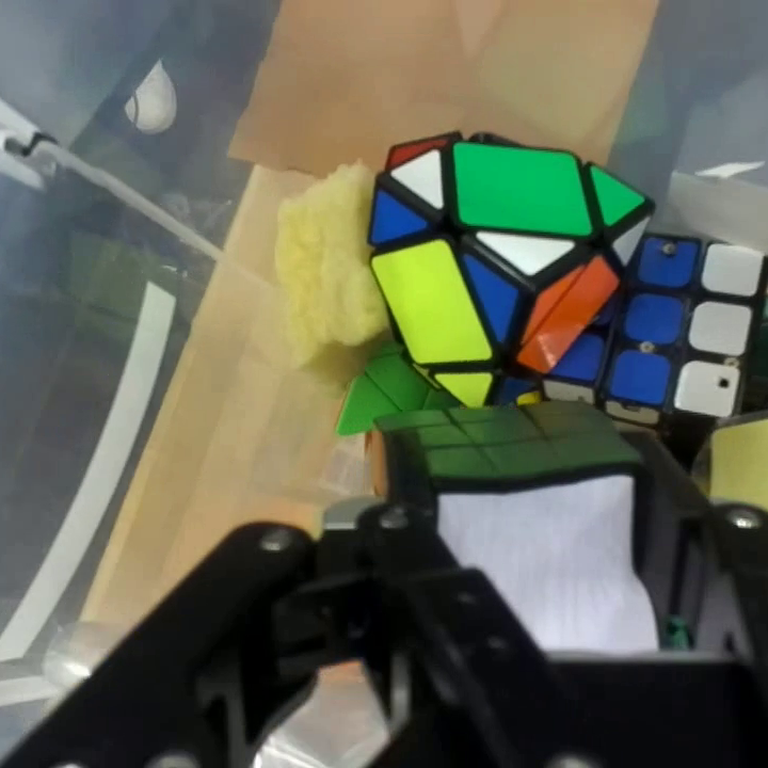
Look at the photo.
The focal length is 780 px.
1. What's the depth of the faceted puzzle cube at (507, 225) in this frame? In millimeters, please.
198 millimeters
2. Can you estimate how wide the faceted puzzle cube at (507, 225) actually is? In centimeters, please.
7.1 centimeters
